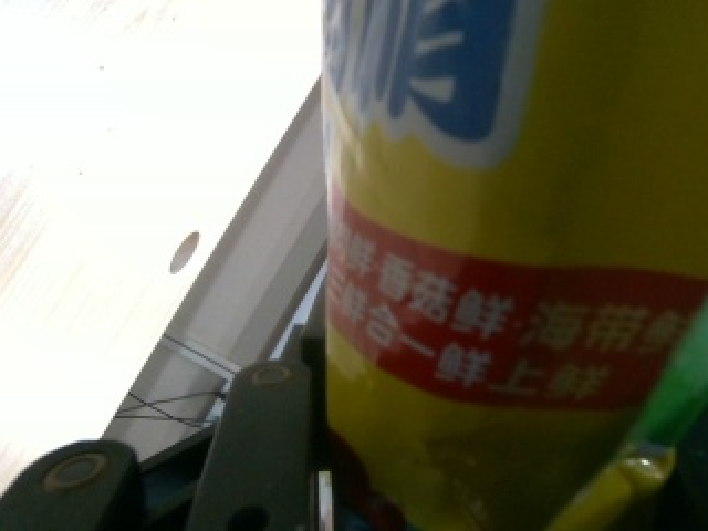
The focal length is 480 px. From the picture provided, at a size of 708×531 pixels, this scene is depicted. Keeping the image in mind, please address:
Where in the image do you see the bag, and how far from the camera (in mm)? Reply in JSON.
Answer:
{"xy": [545, 222], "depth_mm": 46}

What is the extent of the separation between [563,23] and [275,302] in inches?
64.47

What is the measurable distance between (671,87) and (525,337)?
2.8 centimetres

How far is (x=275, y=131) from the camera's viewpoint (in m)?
0.556

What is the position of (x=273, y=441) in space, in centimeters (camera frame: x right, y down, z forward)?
(-1.0, 2.3, 6.3)

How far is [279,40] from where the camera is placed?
43.1 cm

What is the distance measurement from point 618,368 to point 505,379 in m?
0.013

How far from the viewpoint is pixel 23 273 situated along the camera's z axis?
11.34 inches

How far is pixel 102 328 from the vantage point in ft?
1.398

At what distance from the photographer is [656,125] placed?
1.62 inches

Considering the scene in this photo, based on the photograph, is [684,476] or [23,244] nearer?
[684,476]

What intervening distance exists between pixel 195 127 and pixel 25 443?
29.0 centimetres

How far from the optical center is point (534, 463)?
60mm

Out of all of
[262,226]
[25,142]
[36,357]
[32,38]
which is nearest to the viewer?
[32,38]

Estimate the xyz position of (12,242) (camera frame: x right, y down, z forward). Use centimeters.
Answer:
(-17.7, -1.2, 26.5)

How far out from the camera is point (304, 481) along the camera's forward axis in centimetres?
5.7

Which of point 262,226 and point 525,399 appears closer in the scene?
point 525,399

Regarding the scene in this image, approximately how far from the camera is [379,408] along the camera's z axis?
2.47 inches
